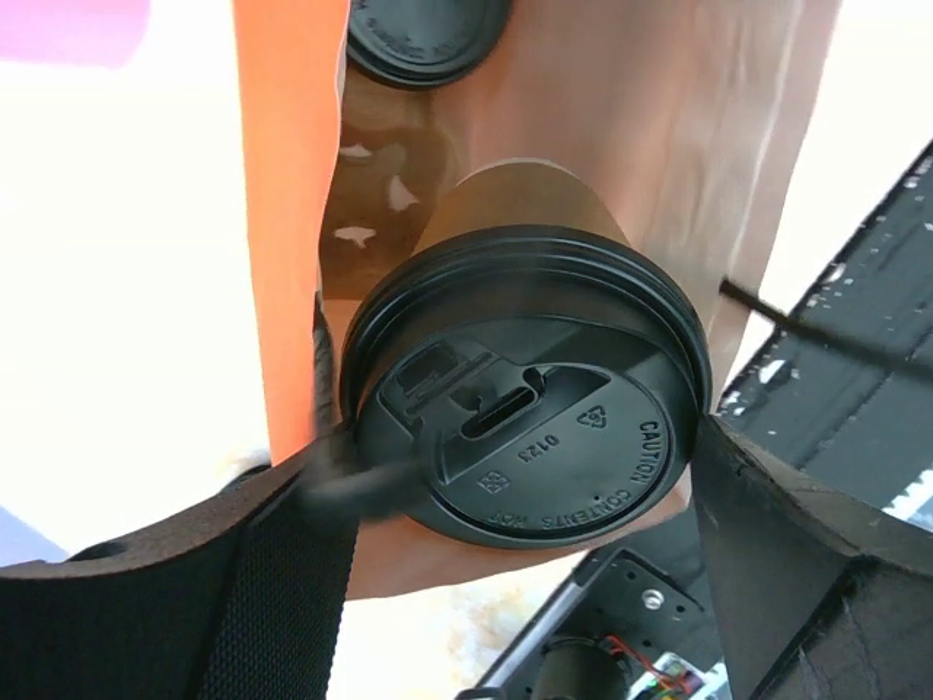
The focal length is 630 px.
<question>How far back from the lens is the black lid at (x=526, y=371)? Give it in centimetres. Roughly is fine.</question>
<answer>Approximately 13 centimetres.</answer>
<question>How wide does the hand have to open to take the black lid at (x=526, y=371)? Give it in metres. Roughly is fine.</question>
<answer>Approximately 0.08 metres.</answer>
